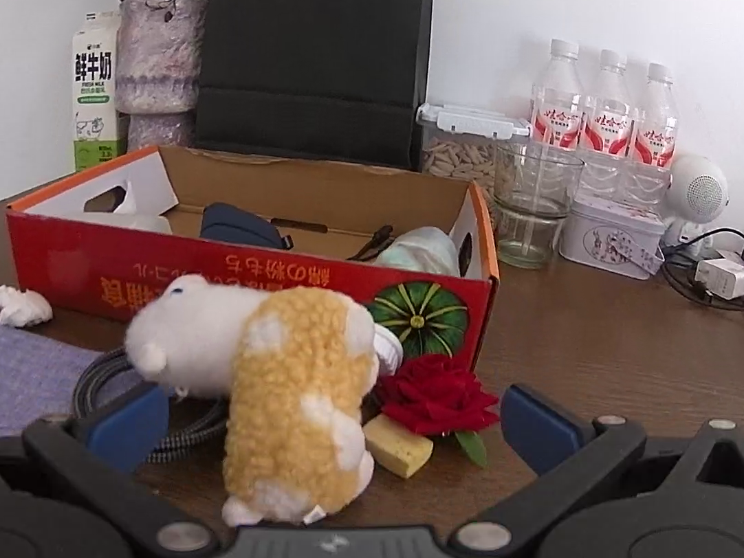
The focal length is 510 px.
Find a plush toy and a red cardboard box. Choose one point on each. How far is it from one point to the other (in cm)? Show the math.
Plush toy: pixel (298, 462), depth ~ 17.3 cm
Red cardboard box: pixel (102, 270), depth ~ 30.4 cm
Difference across the image ~ 15.2 cm
Depth difference = 30.4 - 17.3 = 13.1 cm
Total distance = sqrt(difference across the image**2 + depth difference**2) = sqrt(15.2**2 + 13.1**2) = 20.1 cm
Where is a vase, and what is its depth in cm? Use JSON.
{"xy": [160, 34], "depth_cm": 54.2}
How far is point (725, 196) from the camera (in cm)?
47.1
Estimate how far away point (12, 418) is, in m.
0.22
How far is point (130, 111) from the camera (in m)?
0.58
